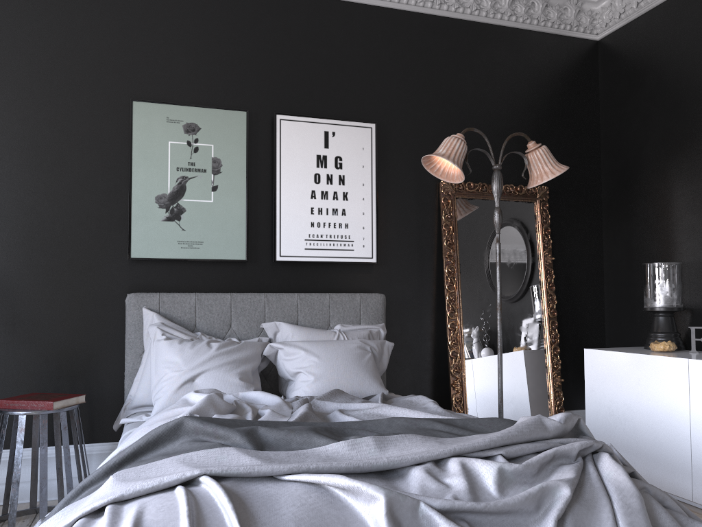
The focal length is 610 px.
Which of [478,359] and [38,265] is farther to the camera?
[478,359]

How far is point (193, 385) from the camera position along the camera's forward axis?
11.2 ft

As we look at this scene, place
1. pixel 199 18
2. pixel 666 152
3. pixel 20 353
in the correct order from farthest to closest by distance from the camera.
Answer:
pixel 666 152
pixel 199 18
pixel 20 353

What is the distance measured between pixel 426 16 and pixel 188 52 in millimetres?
1896

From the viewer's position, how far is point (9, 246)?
3.84 metres

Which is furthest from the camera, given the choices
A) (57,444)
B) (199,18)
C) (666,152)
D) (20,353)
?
(666,152)

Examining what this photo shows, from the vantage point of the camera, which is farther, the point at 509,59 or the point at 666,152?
the point at 509,59

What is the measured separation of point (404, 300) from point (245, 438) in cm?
268

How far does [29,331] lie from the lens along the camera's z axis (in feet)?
12.6

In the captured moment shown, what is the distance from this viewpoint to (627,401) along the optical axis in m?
4.09

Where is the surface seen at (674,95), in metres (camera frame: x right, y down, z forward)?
(2.42, -1.35, 4.55)

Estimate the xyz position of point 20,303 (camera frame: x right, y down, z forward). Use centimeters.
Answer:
(-209, 18, 384)

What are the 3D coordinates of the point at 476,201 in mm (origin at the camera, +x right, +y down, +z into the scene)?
(1004, -592, 4850)

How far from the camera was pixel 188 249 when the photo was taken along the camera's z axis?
4.13m

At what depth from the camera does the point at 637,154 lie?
16.1 feet

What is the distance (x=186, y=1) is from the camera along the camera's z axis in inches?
167

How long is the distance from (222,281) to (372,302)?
1.08m

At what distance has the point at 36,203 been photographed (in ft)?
12.8

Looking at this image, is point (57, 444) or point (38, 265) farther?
point (38, 265)

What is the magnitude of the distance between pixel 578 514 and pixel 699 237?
3209mm

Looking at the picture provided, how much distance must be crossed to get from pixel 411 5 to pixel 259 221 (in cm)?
211

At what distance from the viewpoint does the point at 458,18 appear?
4914 mm

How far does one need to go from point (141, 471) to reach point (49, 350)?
2.33 m
